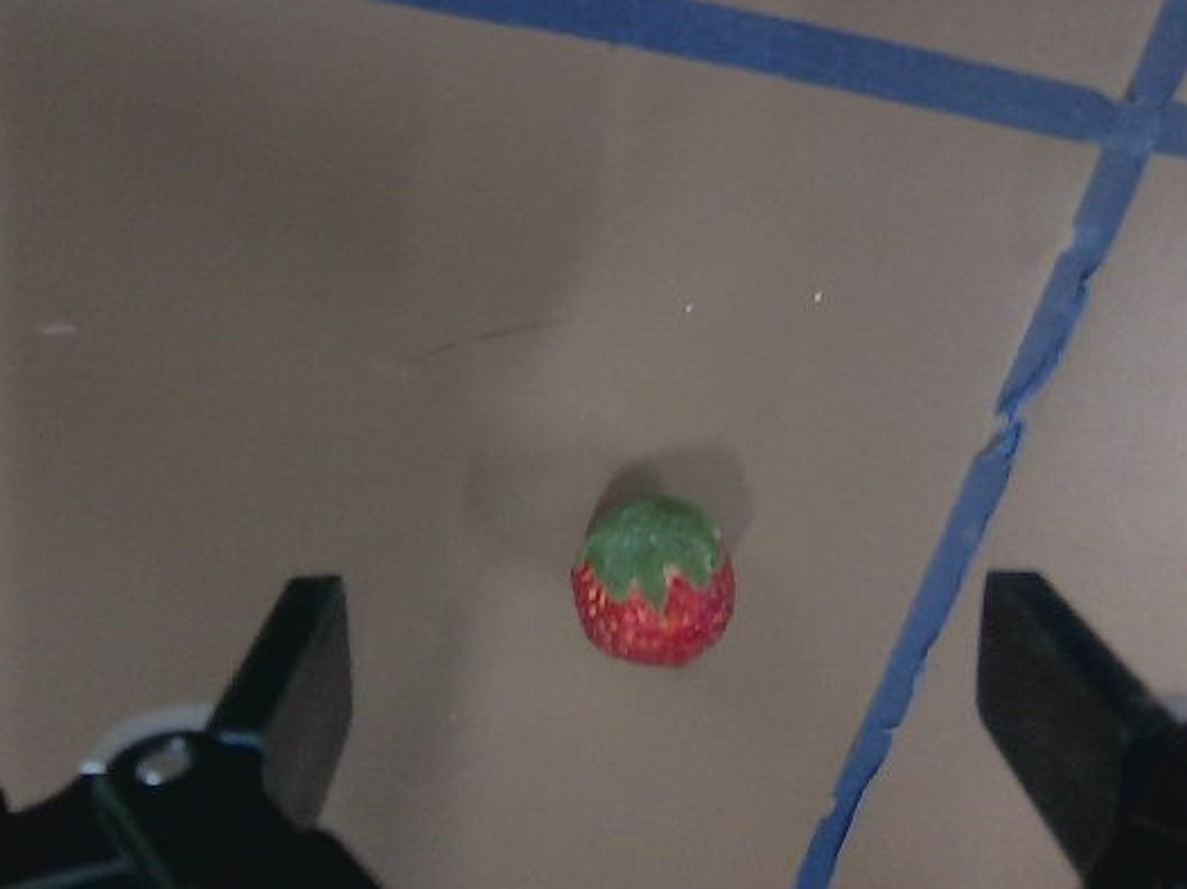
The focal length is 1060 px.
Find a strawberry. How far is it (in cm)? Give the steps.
Position in the image: (653, 583)
Edges: (653, 497), (653, 664)
Span in pixels = 664 − 497 = 167 px
Physical span ≈ 3.2 cm
Depth = focal length × physical span ÷ span in pixels = 1060 × 3.2 ÷ 167 = 20.3 cm
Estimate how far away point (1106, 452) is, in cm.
22.8
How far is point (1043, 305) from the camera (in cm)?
21.1
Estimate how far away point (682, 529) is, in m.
0.200
